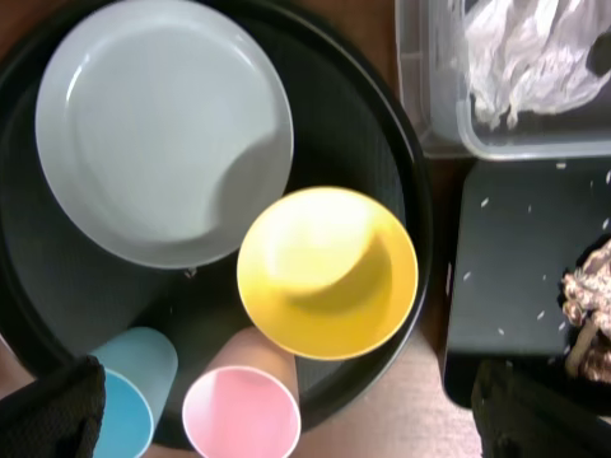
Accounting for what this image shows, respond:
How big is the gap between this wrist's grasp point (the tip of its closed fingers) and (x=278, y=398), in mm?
190

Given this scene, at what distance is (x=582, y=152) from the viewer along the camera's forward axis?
0.20 m

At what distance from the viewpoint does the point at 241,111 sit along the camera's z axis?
0.30 m

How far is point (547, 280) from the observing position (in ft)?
1.06

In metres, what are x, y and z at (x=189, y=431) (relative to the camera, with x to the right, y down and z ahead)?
(-0.074, 0.129, 0.258)

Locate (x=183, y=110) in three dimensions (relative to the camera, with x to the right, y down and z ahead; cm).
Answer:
(-9.0, -8.8, 30.1)

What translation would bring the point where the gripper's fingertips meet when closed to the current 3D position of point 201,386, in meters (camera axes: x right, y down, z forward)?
(-0.062, 0.065, 0.165)

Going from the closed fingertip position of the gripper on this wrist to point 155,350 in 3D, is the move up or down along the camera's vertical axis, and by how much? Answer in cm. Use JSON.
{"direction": "down", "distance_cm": 5.9}

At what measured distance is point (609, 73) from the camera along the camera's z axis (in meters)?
0.27

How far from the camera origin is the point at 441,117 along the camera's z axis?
0.24 meters

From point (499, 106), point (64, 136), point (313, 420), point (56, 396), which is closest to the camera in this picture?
point (56, 396)

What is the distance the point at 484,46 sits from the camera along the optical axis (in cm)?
27.5

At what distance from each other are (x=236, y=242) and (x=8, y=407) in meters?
0.26

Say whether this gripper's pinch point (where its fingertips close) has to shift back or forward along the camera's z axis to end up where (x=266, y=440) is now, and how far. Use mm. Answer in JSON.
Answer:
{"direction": "forward", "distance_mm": 168}

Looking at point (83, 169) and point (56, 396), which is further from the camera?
point (83, 169)

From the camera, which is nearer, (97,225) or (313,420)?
(97,225)

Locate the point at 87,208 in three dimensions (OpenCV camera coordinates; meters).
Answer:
(-0.172, -0.017, 0.317)

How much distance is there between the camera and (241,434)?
267 millimetres

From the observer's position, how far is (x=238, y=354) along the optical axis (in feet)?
0.89

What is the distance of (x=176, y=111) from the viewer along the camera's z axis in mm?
301

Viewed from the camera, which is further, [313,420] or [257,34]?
[313,420]

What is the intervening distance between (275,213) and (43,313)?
0.736ft

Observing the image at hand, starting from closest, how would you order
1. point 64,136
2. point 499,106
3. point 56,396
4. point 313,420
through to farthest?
point 56,396
point 499,106
point 64,136
point 313,420

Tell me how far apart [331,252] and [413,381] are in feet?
0.43

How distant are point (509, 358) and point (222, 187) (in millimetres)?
265

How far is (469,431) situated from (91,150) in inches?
15.17

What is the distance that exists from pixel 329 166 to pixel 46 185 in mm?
223
